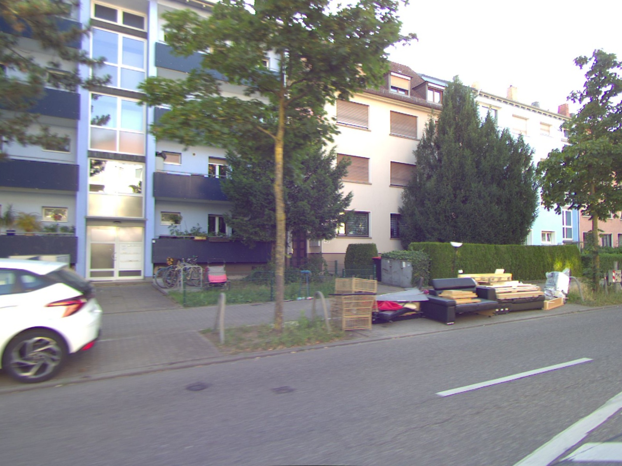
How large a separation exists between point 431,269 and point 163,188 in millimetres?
11712

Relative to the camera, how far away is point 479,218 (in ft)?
60.4

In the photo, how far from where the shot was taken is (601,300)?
11312mm

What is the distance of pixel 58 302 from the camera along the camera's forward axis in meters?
4.91

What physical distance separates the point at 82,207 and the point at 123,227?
1953mm

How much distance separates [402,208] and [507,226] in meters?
5.44

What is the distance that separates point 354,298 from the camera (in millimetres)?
7790

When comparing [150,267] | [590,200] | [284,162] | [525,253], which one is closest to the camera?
[284,162]

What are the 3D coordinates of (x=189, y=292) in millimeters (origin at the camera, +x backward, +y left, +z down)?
(-12121, 3842, 1811)

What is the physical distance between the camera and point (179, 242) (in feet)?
55.8

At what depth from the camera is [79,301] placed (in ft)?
17.1

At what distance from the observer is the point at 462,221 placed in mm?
18518

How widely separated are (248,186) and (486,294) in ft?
27.1

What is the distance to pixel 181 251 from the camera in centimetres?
1702

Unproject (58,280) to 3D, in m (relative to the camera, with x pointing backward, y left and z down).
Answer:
(-5.00, 3.26, 0.59)

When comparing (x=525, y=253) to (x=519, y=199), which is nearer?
(x=525, y=253)

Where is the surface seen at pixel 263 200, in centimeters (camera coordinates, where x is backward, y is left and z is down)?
(-1382, 169, -110)

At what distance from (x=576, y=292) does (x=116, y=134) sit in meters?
18.6

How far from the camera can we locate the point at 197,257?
17.3 m

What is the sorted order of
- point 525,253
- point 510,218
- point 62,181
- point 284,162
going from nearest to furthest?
point 284,162 < point 62,181 < point 525,253 < point 510,218

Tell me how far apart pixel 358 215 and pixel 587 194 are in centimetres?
1172

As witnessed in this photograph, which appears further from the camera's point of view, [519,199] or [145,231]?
[519,199]

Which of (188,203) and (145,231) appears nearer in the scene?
(145,231)
